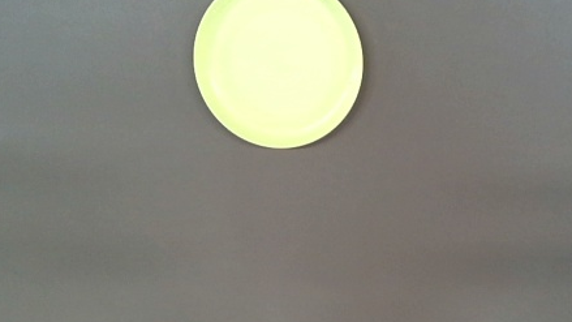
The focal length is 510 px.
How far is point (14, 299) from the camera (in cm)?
66.5
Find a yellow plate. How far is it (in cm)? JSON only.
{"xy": [279, 61], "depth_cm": 56.2}
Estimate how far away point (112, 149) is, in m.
0.60
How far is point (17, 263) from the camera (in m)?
0.65
